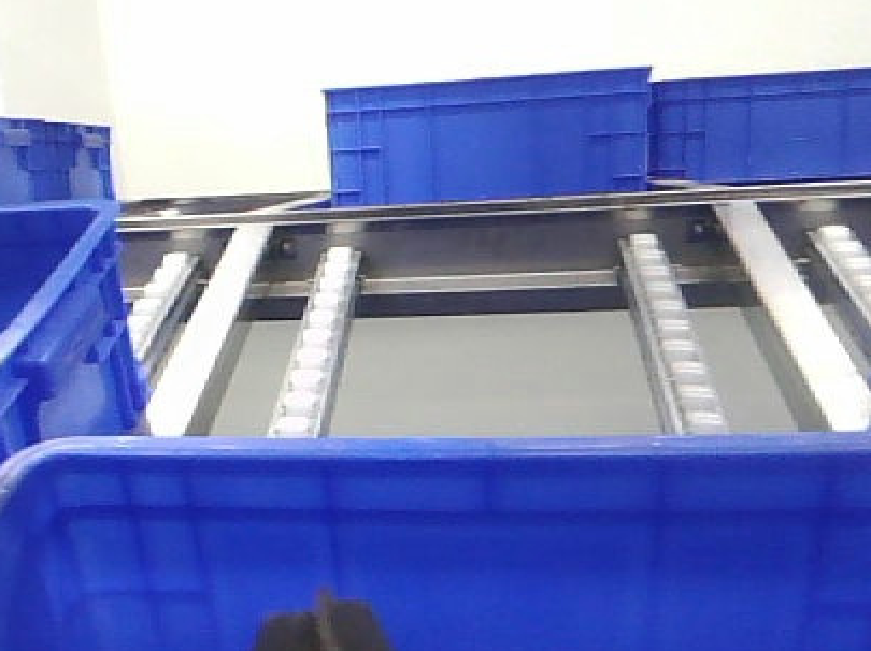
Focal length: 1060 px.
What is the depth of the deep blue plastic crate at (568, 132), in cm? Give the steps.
Real span ~ 42.6 cm
Edge pixels: (331, 147), (648, 128)
Span in pixels = sqrt((648 - 331)**2 + (147 - 128)**2) = 318 px
Distance = focal length * real span / span in pixels = 1060 * 42.6 / 318 = 142.0 cm
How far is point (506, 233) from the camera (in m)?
1.097
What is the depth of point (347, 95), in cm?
147.1
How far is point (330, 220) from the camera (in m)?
1.126
